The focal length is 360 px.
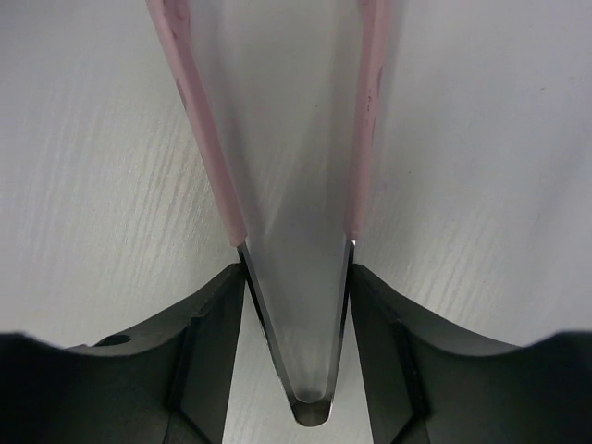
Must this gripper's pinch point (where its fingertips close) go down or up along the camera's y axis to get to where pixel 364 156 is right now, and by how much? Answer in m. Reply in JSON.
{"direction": "up", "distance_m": 0.046}

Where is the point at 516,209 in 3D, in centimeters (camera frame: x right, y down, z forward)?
(8.7, -0.7, 14.5)

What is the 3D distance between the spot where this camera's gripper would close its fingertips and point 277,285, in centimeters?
1.0

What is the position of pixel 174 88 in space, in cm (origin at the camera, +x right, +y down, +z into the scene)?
(-4.8, -5.2, 13.7)

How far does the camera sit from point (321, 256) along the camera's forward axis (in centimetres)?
15.0

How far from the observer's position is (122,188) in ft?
0.47

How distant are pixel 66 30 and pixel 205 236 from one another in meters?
0.09

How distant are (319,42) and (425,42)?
3.9 centimetres

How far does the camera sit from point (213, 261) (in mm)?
150

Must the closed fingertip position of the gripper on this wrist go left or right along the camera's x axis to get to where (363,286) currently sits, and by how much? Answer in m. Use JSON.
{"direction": "right", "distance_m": 0.024}

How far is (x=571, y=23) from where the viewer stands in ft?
0.43

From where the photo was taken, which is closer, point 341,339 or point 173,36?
point 173,36

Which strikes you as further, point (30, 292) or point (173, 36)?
point (30, 292)

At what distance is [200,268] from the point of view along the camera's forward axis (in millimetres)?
151

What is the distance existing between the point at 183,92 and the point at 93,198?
56 mm

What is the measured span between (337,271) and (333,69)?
7.9cm

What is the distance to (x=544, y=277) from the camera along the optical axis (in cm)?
15.0

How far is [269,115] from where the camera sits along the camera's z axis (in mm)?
138

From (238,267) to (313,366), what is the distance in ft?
0.19

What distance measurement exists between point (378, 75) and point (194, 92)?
6.9 centimetres

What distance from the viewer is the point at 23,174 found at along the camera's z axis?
0.14 meters

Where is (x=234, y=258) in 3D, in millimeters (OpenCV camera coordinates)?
(-27, 13, 150)

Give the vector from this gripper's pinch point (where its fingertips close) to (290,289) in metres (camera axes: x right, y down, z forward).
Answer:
(-0.002, 0.007, 0.003)

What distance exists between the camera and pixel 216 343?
0.11 metres
